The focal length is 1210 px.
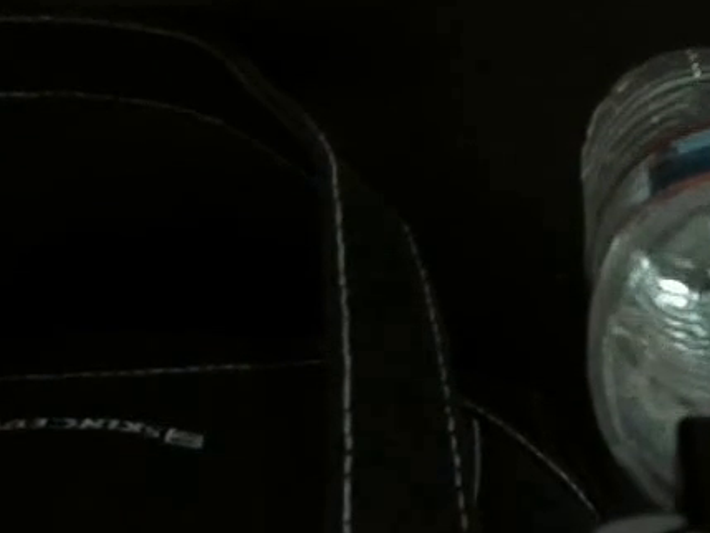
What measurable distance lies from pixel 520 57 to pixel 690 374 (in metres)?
0.289

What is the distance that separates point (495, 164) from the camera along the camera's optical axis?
46.2cm

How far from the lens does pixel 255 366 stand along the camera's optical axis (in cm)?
44.3

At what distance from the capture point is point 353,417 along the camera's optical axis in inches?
10.19

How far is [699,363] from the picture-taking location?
0.580ft

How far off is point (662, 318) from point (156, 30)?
0.289 m

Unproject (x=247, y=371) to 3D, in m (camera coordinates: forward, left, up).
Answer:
(0.439, 0.036, -0.037)

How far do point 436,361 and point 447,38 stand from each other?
0.198 meters

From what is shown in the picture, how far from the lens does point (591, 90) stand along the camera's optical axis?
1.480ft

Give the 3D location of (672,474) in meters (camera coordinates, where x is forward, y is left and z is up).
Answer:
(0.176, -0.047, -0.031)

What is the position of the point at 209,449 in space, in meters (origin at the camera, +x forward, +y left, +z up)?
(0.354, 0.040, -0.052)

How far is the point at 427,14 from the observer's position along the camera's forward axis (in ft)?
1.478

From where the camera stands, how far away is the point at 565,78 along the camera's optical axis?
0.451m

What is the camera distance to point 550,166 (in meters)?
0.460

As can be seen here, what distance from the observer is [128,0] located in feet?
1.501

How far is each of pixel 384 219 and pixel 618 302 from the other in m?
0.132

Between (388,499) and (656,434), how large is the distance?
8.1 centimetres
